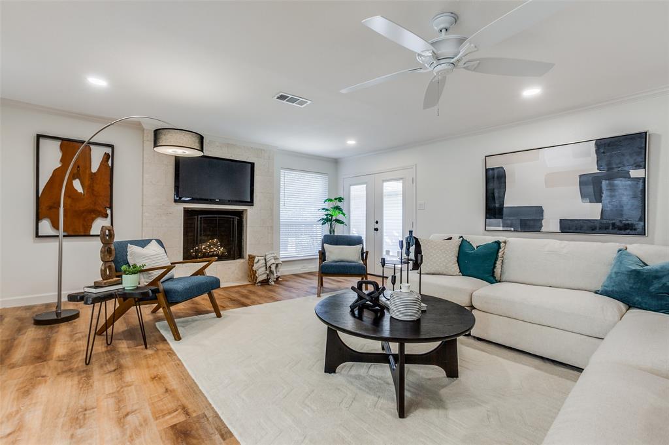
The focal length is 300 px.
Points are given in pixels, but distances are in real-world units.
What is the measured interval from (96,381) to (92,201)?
2848mm

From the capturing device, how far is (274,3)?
1818 mm

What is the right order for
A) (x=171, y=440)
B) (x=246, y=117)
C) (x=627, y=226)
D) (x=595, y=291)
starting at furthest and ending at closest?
(x=246, y=117) > (x=627, y=226) > (x=595, y=291) > (x=171, y=440)

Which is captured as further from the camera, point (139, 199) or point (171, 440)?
point (139, 199)

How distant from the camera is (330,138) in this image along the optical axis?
4.83 metres

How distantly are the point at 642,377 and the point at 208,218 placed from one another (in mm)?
5075

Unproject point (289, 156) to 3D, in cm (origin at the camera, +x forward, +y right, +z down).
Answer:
(589, -90, -131)

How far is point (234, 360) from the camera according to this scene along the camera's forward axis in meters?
2.28

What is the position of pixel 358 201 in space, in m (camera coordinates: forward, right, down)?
(6.11, 0.50, -0.42)

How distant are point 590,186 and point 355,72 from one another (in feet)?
9.34

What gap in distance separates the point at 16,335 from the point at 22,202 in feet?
5.80

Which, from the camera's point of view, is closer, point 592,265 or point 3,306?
point 592,265

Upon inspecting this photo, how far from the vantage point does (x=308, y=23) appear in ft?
6.57

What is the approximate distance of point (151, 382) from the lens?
6.44ft

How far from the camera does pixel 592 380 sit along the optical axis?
123 centimetres

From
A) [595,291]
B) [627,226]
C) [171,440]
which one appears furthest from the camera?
[627,226]

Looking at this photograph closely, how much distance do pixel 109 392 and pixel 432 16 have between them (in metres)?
3.12

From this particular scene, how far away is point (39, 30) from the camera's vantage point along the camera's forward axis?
6.88 feet

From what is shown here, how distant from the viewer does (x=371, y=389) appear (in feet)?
6.21

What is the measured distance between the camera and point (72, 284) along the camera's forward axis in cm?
382

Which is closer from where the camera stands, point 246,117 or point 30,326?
point 30,326

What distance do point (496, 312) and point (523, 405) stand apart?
0.93 meters

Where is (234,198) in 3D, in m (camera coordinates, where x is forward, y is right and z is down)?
(5.09, -1.70, -0.41)
